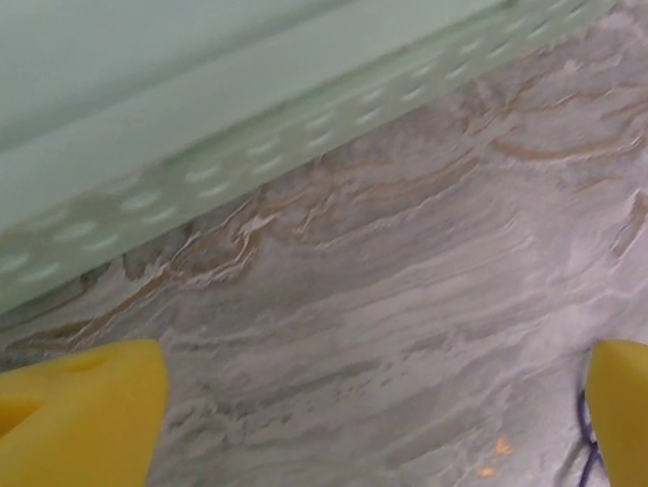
Is the light green basket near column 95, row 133 located on the left relative to the gripper in this image?
(A) No (B) Yes
Answer: (B) Yes
